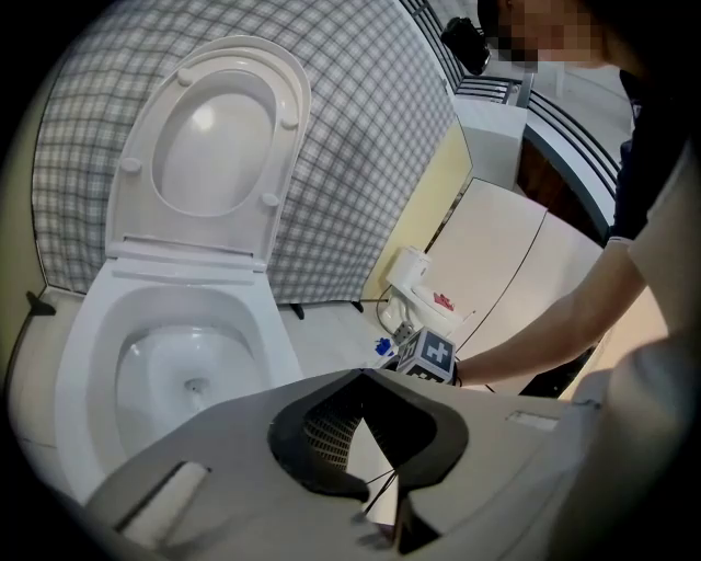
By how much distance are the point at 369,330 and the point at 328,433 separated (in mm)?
1175

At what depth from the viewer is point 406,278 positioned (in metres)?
1.185

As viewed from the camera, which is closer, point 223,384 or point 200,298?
point 200,298

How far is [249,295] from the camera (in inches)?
12.21

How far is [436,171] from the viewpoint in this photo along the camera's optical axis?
3.423ft

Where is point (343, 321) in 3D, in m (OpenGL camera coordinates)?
(-0.071, -0.284, -1.137)

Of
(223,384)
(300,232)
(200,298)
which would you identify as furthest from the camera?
(300,232)

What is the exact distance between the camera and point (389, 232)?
1130 millimetres

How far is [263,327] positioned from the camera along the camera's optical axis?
26.4 cm

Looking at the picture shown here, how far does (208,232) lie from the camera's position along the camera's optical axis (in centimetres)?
27.4

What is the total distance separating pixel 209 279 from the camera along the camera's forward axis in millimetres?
268

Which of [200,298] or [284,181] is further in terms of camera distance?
[284,181]

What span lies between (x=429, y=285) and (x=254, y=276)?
170.1 cm

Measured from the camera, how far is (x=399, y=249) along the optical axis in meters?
1.337

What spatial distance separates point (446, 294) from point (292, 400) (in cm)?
179.0

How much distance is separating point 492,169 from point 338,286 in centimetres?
286.6

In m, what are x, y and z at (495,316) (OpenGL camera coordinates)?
(1.287, -0.317, -1.210)
